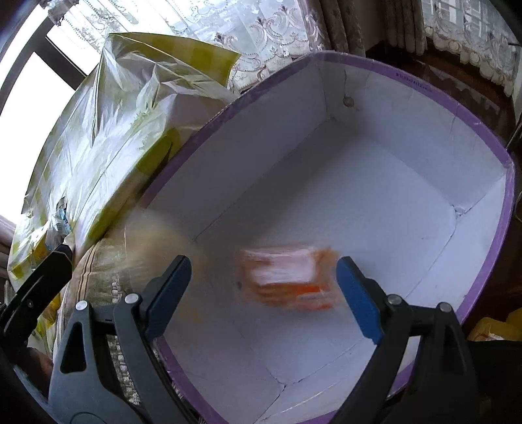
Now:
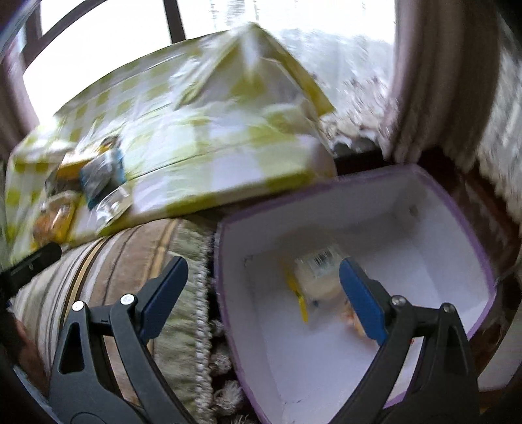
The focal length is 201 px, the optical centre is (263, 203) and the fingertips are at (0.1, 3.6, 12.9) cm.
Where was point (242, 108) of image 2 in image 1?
[125, 110]
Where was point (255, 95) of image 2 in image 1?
[128, 93]
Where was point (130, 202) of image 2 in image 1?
[74, 247]
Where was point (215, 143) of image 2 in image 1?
[110, 156]
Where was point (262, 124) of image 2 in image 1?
[138, 114]
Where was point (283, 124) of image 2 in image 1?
[149, 102]
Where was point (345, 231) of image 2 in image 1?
[280, 162]
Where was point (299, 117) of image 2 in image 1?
[156, 87]
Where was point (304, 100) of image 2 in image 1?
[158, 69]
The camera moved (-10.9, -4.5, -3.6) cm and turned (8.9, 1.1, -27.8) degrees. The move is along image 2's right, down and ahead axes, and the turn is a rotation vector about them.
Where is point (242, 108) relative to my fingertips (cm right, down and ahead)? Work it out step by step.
In image 1: (125, 110)
Lens distortion: too large to triangulate
Depth by eye ≈ 30.4 cm
Right of the camera ≈ -3.4 cm
Down from the camera ≈ -15.6 cm
From the fingertips = (right, down, depth) - fingertips = (-3.4, -15.6, 30.4) - (0.1, 3.6, 12.9) = (-3.5, -19.2, 17.5) cm
Between the fingers? no
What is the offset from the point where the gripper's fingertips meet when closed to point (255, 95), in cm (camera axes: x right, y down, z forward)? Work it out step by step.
In image 1: (128, 93)
Lens distortion: too large to triangulate
Depth by eye ≈ 29.5 cm
Right of the camera ≈ -1.4 cm
Down from the camera ≈ -17.6 cm
From the fingertips = (right, down, depth) - fingertips = (-1.4, -17.6, 29.5) - (0.1, 3.6, 12.9) = (-1.5, -21.2, 16.6) cm
Between the fingers? no
